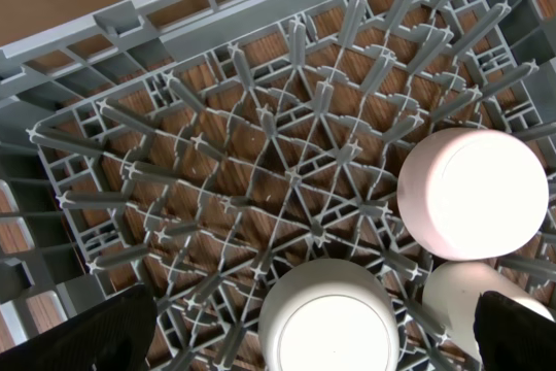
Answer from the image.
### What lateral offset do the fingertips have to make up to be aligned with the small white cup at (x=328, y=330)? Use m.
Right: 0.009 m.

### Up or down in the image to point at the small white cup at (x=328, y=330)?
Down.

### Camera-to-small white cup at (x=328, y=330) range? Use m.
Roughly 0.239 m.

